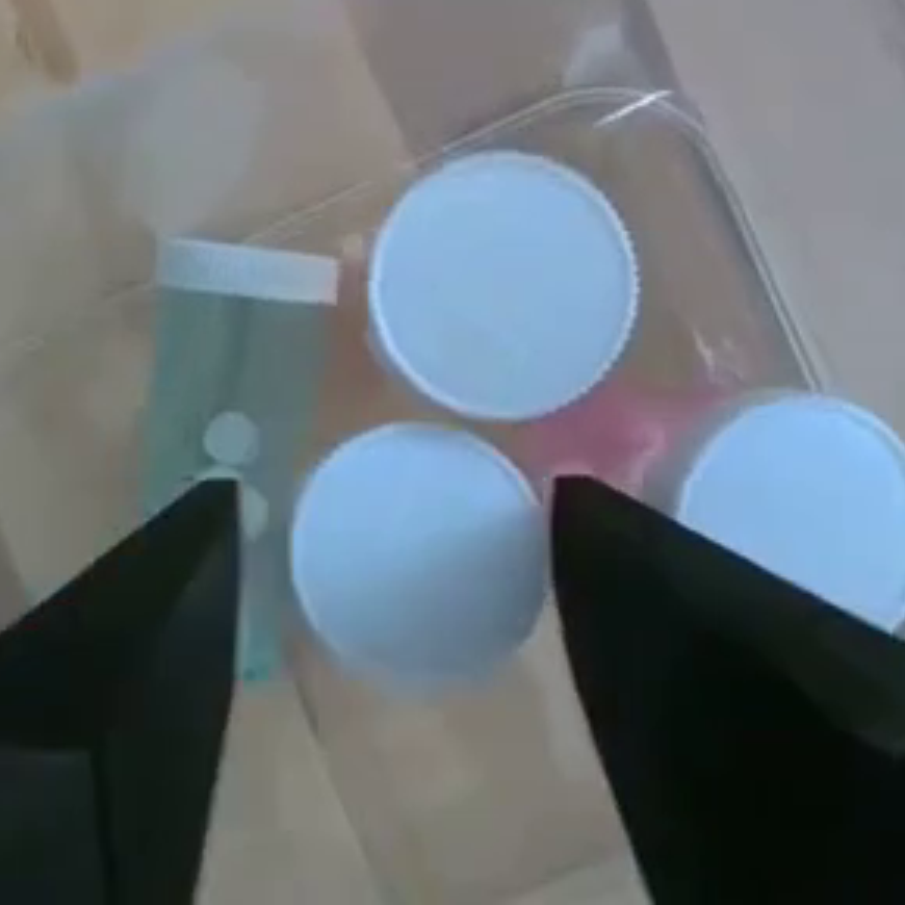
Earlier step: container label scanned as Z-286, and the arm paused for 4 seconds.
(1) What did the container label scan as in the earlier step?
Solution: The container label scanned as Z-286.
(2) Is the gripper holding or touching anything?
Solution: Its two black fingers are on either side of a round white lid, but it isn't clear whether they have gripped it.
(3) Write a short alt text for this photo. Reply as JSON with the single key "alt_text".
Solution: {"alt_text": "Black gripper fingers over a clear plastic container, with round white lids and a see-through greenish item holding small white discs"}
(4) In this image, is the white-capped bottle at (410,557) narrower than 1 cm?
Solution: No
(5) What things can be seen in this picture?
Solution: There are three round white lids, a see-through greenish item with a white strip and small white discs, a patch of pink, a clear plastic container, a pale brown surface and two black gripper fingers.
